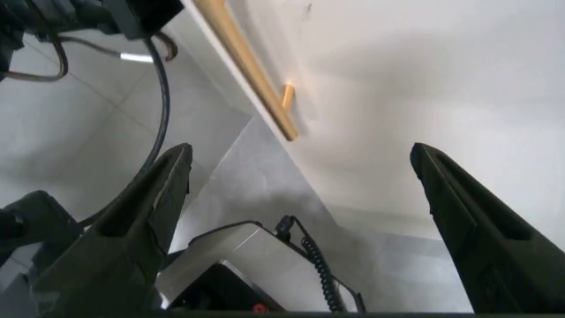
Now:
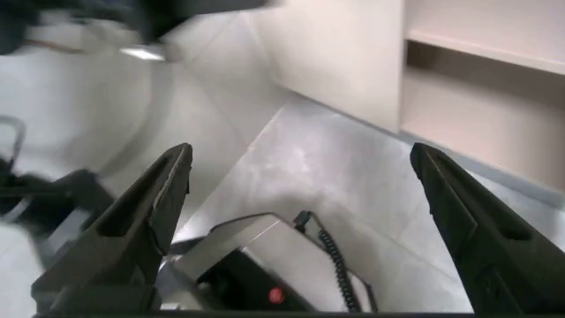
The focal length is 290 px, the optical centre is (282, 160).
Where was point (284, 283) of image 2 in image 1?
[267, 297]
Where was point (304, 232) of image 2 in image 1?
[287, 239]
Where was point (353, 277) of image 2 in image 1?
[340, 287]
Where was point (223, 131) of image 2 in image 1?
[196, 131]
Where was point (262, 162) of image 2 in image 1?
[246, 156]
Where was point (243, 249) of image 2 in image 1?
[223, 262]
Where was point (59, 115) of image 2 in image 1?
out of view
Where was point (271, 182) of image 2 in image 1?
[257, 177]
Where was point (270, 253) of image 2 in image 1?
[252, 265]
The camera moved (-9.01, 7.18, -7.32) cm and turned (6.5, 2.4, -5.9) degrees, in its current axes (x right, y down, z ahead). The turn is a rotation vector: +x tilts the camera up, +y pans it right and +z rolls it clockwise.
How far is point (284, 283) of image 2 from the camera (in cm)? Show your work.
Match in image 1: (267, 297)
Lens distortion: small
Without the rotation = (267, 297) rotated by (-6.5, -2.4, 5.9) degrees = (237, 337)
Disparity in y = 337 - 283 = 54 px
Pixels from centre = 337 - 160 = 177 px
Depth = (focal length · move down - pixels from centre · move ahead) / disparity = (290 · 7.18 - 177 · (-7.32)) / 54 = (2082.2 - (-1295.64)) / 54 = 3377.84 / 54 = 62.6 cm
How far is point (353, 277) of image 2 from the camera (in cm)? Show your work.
Match in image 1: (340, 287)
Lens distortion: small
Without the rotation = (340, 287) rotated by (-6.5, -2.4, 5.9) degrees = (315, 332)
Disparity in y = 332 - 277 = 55 px
Pixels from centre = 332 - 160 = 172 px
Depth = (focal length · move down - pixels from centre · move ahead) / disparity = (290 · 7.18 - 172 · (-7.32)) / 55 = (2082.2 - (-1259.04)) / 55 = 3341.24 / 55 = 60.7 cm
